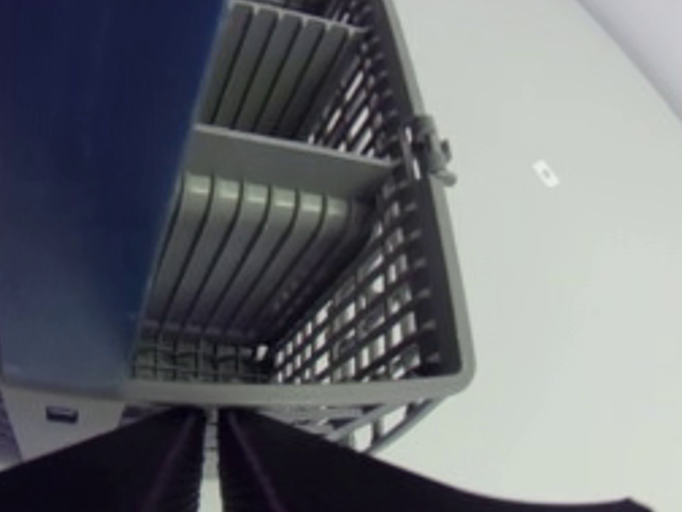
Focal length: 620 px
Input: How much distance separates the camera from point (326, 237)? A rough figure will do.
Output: About 16 centimetres
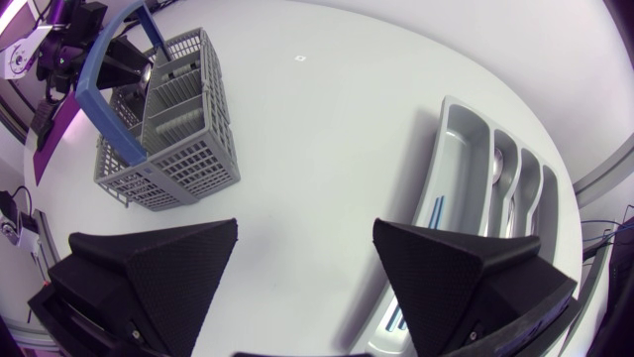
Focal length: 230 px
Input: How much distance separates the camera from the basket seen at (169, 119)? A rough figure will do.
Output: About 21 centimetres
